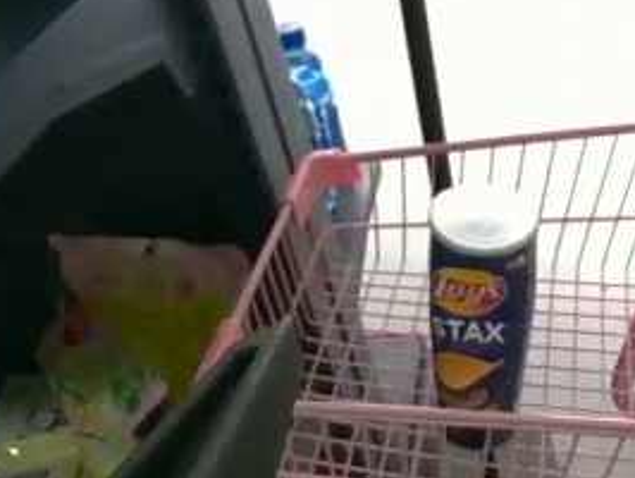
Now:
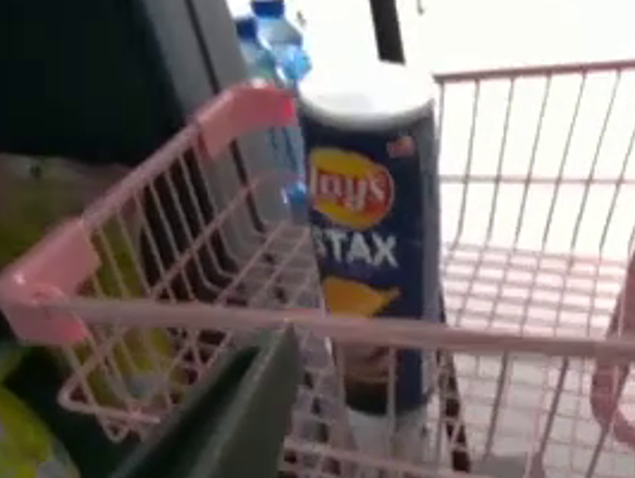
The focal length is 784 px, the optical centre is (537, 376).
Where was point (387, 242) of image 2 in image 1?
[497, 327]
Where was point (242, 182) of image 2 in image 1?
[311, 243]
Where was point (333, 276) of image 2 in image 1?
[448, 351]
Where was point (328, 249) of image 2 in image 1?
[447, 332]
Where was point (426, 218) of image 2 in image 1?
[527, 307]
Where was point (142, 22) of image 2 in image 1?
[240, 121]
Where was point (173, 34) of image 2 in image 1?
[259, 121]
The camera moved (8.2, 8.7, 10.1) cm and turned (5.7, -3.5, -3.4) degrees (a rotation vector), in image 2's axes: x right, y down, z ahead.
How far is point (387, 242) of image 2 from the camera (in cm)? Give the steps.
Match in image 1: (497, 327)
Lens distortion: small
With the camera's turn undone = (497, 327) rotated by (-5.7, 3.5, 3.4) degrees = (546, 404)
Parallax in y = 404 - 242 = 162 px
Pixels from centre = 404 - 376 = 28 px
Depth = (focal length * move down - pixels from centre * move ahead) / parallax = (784 * 8.7 - 28 * 10.1) / 162 = (6820.8 - 282.8) / 162 = 6538 / 162 = 40.4 cm
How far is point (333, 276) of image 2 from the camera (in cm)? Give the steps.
Match in image 1: (448, 351)
Lens distortion: small
With the camera's turn undone = (448, 351) rotated by (-5.7, 3.5, 3.4) degrees = (495, 425)
Parallax in x = 495 - 333 = 162 px
Pixels from centre = 495 - 537 = -42 px
Depth = (focal length * move right - pixels from centre * move ahead) / parallax = (784 * 8.2 - (-42) * 10.1) / 162 = (6428.8 - (-424.2)) / 162 = 6853 / 162 = 42.3 cm
